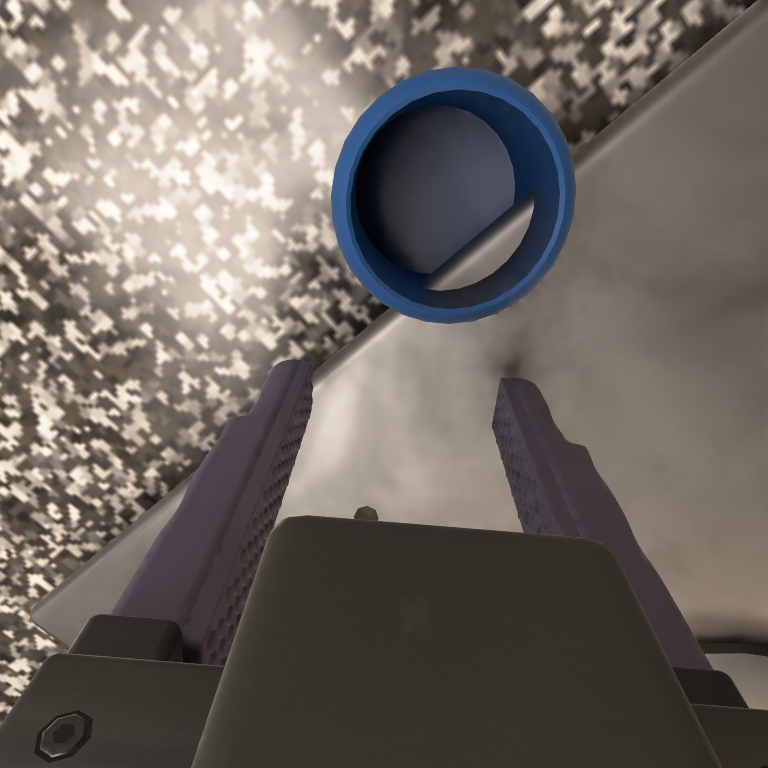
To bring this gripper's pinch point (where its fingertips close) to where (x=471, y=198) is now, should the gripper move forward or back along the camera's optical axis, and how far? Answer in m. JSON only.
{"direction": "forward", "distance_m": 0.023}

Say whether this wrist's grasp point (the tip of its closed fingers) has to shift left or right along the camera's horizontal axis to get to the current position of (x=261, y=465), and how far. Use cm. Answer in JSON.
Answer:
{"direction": "left", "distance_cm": 3.1}

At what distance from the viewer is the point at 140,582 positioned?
8.2cm

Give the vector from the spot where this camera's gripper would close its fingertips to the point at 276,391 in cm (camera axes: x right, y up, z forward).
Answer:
(-3.4, 0.1, -2.5)

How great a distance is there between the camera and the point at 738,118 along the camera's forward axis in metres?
0.156

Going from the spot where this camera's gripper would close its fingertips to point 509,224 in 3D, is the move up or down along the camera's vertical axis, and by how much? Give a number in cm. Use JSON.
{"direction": "up", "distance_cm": 5.1}

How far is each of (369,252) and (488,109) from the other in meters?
0.053

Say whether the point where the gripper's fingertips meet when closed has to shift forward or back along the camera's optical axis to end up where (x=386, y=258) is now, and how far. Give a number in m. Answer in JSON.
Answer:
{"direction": "forward", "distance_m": 0.030}

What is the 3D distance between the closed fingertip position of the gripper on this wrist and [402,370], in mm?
18

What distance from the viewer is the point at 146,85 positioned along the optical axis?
0.183m

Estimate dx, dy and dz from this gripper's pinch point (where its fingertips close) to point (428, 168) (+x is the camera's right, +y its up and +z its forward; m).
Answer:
(0.009, 0.076, 0.020)

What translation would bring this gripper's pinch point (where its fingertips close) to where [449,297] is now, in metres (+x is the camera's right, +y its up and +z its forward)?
(0.013, 0.029, -0.004)

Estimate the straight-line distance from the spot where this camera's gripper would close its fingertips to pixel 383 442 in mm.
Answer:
32

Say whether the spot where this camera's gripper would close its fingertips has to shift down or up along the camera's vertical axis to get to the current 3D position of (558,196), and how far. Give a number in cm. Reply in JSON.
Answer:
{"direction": "up", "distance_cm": 5.1}

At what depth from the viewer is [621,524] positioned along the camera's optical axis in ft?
0.341

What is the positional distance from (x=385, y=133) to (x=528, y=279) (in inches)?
3.22

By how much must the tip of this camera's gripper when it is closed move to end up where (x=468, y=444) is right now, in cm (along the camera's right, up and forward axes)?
(2.3, -1.8, 2.6)

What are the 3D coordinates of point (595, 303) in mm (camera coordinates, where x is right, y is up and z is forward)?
(67, 25, 176)

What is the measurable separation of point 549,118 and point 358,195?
0.080 meters

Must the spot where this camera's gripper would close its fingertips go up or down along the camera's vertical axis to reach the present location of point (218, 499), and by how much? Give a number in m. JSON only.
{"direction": "down", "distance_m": 0.018}
